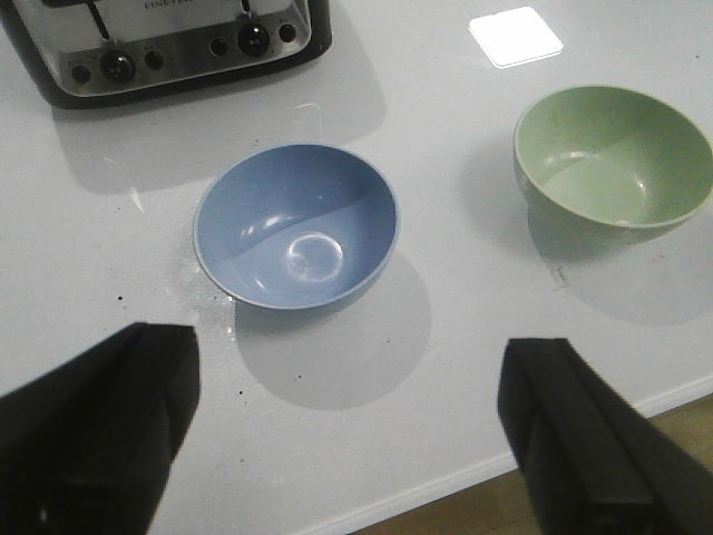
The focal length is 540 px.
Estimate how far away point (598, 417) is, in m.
0.084
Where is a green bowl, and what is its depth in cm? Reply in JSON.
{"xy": [613, 164], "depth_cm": 43.8}
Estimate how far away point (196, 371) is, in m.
0.106
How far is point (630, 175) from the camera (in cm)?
42.9
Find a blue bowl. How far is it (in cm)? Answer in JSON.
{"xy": [295, 231], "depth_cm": 41.3}
